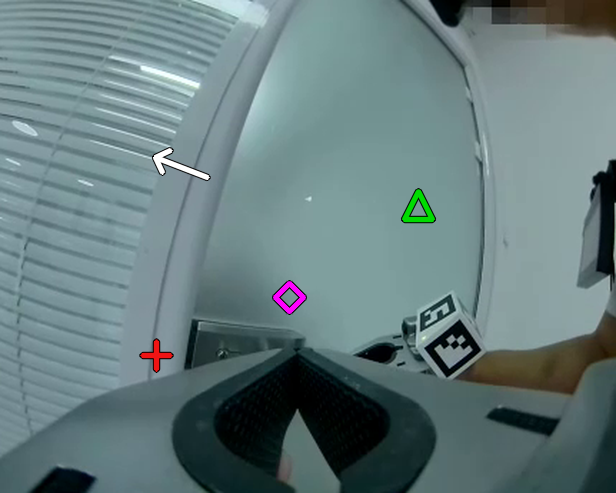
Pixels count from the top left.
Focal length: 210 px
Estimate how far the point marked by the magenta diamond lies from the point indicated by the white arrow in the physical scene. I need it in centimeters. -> 25.8
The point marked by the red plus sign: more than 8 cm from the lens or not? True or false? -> true
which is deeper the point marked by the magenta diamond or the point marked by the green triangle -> point marked by the green triangle
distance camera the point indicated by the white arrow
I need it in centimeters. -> 19.2
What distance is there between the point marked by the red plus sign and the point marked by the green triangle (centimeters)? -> 56.6
